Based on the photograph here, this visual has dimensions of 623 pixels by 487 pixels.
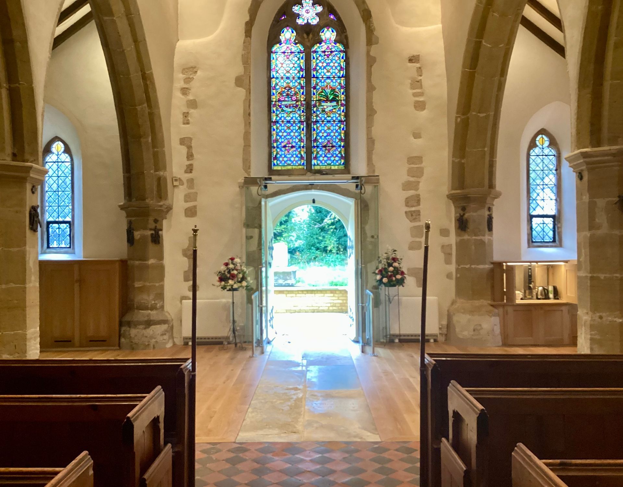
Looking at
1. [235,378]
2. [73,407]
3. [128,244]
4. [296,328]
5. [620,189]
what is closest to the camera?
[73,407]

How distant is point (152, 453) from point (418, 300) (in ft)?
19.6

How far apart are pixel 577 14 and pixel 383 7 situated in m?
4.18

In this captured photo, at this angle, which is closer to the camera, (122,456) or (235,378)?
(122,456)

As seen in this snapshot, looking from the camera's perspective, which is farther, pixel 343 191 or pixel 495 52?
pixel 343 191

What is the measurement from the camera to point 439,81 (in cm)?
791

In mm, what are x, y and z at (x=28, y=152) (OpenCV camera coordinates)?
(-2414, -773, 4543)

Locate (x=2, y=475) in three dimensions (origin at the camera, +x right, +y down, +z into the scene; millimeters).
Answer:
(-846, 635, 1459)

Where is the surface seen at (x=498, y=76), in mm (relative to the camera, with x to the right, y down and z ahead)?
(2410, -2151, 6852)

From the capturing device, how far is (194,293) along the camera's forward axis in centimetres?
299

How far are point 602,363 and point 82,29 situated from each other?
8.22 m

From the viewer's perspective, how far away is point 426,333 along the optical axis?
7566mm

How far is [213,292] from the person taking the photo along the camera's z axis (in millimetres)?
7914

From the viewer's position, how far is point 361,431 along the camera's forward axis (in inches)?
161

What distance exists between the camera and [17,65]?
14.3 ft

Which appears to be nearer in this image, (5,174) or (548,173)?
(5,174)

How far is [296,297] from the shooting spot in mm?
12289

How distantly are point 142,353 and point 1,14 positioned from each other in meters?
4.43

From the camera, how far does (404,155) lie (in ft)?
26.0

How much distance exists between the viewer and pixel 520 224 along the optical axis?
27.1 feet

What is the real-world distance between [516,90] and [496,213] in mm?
1901

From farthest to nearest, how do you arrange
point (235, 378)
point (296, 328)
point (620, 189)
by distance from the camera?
point (296, 328) → point (235, 378) → point (620, 189)

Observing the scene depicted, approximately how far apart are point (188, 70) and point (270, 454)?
615 cm
